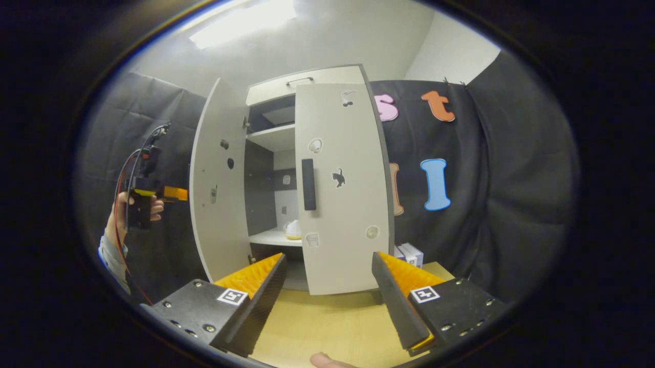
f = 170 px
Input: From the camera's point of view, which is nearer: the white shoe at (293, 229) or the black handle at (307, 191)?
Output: black handle
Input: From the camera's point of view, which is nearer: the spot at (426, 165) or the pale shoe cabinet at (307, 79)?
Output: pale shoe cabinet at (307, 79)
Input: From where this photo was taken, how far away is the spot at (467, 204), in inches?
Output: 27.3
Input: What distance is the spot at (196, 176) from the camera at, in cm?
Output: 32.7
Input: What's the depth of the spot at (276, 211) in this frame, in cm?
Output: 81.7
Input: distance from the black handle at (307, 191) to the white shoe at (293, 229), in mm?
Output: 220
